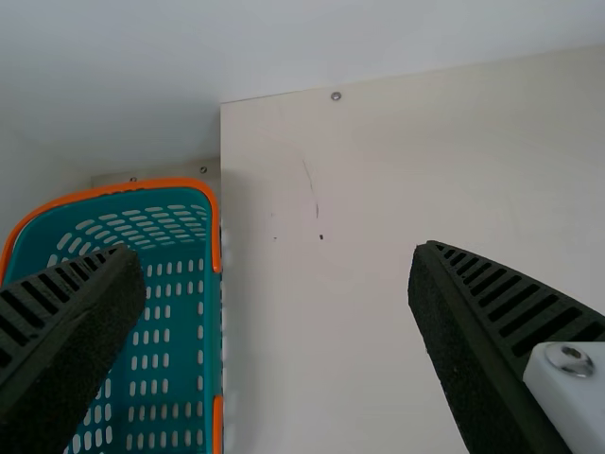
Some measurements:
### How far does the camera sit from the point at x=93, y=163 (centimeters)? Number only.
66.8

### I'd like the distance from the camera to the point at x=22, y=176. [centimeters] Number only.
57.6

### does the point at x=315, y=160 sit further than 30 cm away from the lens
(Y/N)
Y

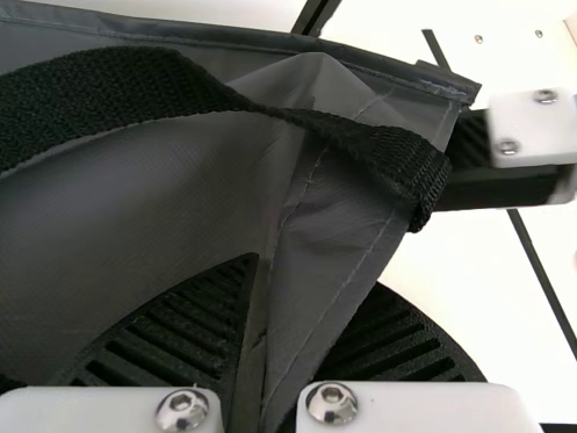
### How far does the camera sit from the point at x=461, y=333 (centimeters)? Number only.
44.5

### I'd like the distance from the camera to the point at x=424, y=245. [centimeters] Number only.
46.1

### does the point at x=519, y=31 sit further than 40 cm away from the lens
(Y/N)
Y

